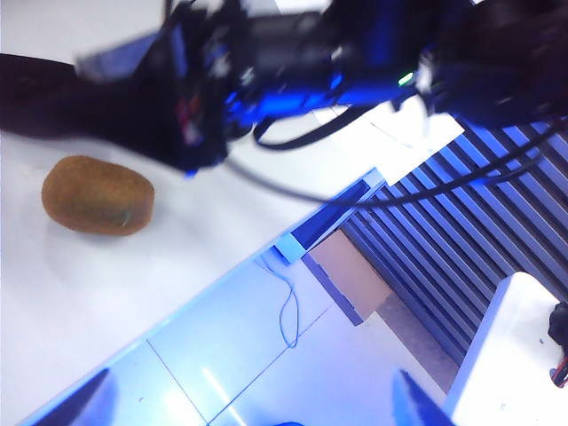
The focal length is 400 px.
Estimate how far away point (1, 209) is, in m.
0.28
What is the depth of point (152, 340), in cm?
97.2
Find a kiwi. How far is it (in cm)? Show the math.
Location: (98, 195)
Edges: (88, 233), (108, 162)
Apparent span = √((108 - 88)² + (233 - 162)²) = 74 px
Real span ≈ 5.1 cm
Distance from the camera = focal length × real span / apparent span = 400 × 5.1 / 74 = 27.6 cm
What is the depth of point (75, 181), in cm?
25.4
